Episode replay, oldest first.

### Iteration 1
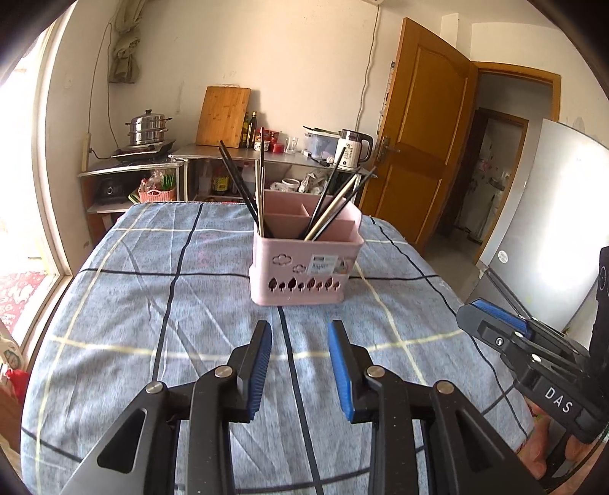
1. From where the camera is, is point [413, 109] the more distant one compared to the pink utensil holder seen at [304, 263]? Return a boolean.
True

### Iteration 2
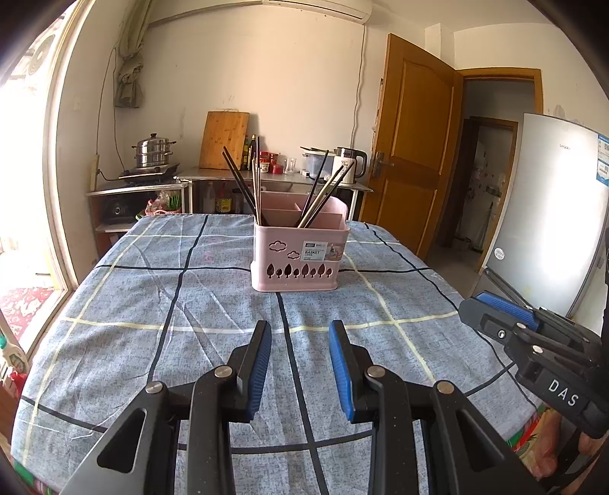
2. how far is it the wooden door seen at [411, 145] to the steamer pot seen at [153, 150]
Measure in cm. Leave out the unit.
172.4
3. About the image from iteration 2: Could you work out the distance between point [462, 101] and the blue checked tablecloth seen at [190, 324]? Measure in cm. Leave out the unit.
226.8
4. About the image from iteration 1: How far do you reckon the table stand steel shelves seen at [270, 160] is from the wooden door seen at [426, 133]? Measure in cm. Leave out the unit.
110.7
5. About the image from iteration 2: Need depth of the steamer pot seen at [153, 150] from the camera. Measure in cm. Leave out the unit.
110.0
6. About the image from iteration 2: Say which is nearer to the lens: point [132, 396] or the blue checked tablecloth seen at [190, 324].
point [132, 396]
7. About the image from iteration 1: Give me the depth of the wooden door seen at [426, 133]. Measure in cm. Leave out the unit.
127.3
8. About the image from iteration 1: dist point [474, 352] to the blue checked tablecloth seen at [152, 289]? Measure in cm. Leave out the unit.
54.5
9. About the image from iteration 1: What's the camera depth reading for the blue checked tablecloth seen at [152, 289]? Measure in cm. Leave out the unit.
30.4
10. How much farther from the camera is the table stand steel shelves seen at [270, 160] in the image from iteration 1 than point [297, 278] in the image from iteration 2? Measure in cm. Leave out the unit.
78.7
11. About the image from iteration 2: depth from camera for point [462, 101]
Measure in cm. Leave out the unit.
121.5
